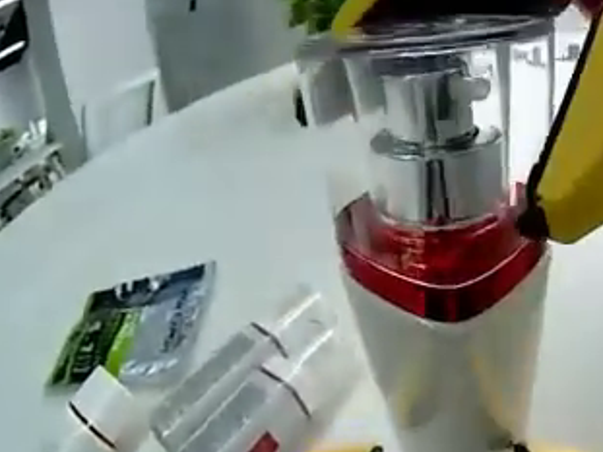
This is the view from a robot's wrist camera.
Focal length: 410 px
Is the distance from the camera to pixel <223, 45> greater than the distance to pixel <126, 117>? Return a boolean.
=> true
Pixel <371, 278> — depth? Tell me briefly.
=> Its depth is about 8.0 cm.
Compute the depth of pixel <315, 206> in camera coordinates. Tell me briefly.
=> 38.0 cm.
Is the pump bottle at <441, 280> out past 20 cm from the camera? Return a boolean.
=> false
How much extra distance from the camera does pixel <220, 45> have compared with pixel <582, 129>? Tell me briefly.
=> 262.9 cm farther.
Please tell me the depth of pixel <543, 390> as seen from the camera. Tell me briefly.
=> 15.8 cm.
